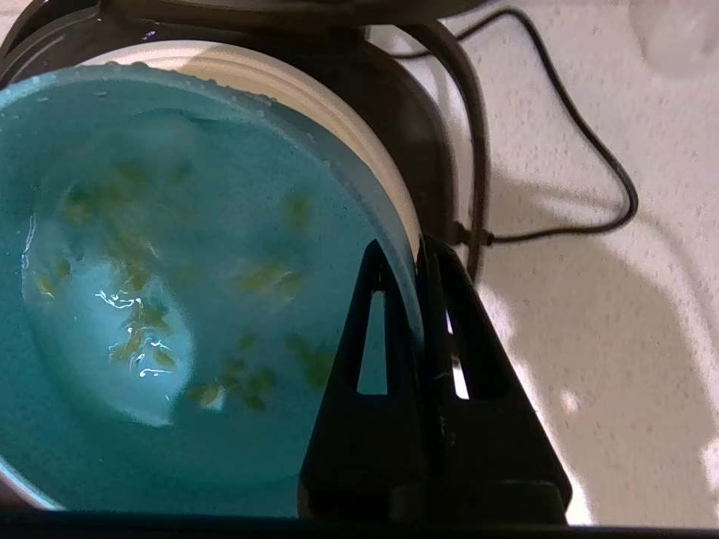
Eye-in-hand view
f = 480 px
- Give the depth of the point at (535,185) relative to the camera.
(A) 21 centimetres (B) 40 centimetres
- B
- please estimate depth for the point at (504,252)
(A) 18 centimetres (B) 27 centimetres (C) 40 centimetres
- C
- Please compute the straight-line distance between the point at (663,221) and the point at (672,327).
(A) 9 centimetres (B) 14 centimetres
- A
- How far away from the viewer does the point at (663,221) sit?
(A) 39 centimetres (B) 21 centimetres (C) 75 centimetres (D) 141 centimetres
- A
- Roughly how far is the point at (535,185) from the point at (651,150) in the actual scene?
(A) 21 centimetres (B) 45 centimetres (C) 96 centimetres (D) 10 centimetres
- D
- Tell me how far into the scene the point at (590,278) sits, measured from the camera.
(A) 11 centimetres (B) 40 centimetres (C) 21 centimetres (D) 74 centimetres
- B
